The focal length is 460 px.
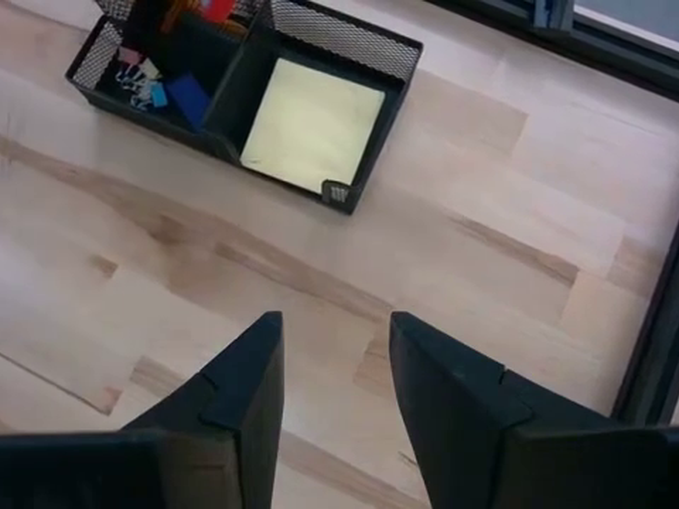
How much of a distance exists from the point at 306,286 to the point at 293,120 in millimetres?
113

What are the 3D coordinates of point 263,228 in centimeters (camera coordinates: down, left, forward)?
(-1.8, 5.2, 31.0)

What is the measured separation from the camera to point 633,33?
33.6cm

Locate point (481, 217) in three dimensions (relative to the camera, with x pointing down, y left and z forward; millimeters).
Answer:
(-25, -95, 318)

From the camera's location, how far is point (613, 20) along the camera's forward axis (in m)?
0.339

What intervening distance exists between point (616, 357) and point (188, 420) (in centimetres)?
31.7

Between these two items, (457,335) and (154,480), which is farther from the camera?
(457,335)

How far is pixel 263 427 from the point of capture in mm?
73

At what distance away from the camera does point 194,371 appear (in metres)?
0.291

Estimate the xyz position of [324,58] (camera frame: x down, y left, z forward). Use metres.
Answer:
(-0.141, 0.011, 0.330)

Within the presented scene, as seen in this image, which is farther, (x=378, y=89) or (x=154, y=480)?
(x=378, y=89)

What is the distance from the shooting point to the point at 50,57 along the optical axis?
328mm

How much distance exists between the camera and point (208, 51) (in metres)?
0.320

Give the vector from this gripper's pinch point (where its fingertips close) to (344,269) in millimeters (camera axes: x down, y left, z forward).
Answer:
(-8, -1, 198)

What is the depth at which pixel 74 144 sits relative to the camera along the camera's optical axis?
12.43 inches

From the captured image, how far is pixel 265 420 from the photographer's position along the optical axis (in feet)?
0.243

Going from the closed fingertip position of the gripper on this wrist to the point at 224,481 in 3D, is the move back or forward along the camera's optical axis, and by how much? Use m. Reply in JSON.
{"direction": "back", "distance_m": 0.060}

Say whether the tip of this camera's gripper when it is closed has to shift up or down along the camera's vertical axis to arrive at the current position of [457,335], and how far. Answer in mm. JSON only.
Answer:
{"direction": "down", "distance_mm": 34}

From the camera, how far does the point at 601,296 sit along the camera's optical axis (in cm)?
31.1

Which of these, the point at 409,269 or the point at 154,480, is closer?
the point at 154,480

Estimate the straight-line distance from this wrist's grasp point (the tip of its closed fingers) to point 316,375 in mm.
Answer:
195

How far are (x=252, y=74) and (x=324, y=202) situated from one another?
9.9 centimetres

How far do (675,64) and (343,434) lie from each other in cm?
33.0

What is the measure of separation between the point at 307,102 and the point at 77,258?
191 millimetres

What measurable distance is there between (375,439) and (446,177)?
0.178 meters
